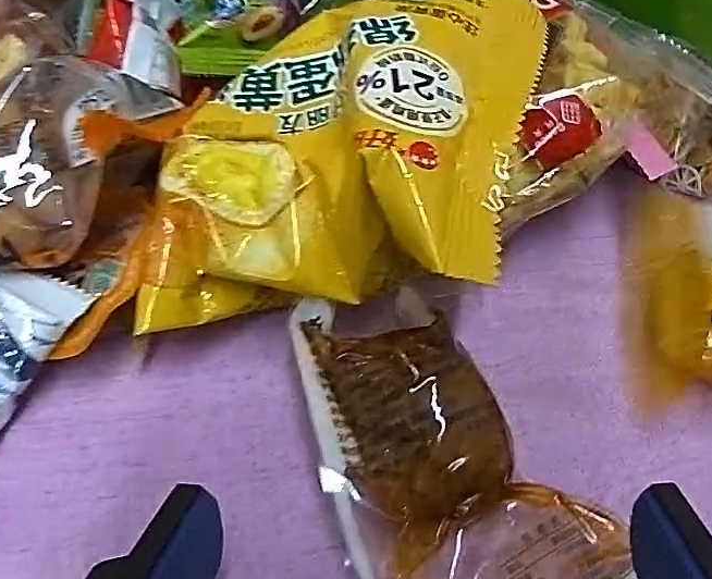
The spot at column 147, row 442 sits 15 cm from the camera.
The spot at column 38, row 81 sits 13 cm from the camera.
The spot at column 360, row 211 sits 13 cm from the camera.
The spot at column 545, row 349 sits 17 cm from the camera.
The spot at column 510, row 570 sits 12 cm from the camera.
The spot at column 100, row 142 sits 12 cm from the camera.
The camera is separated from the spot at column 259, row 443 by 15 cm.
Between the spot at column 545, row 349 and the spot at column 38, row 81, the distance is 14 cm.
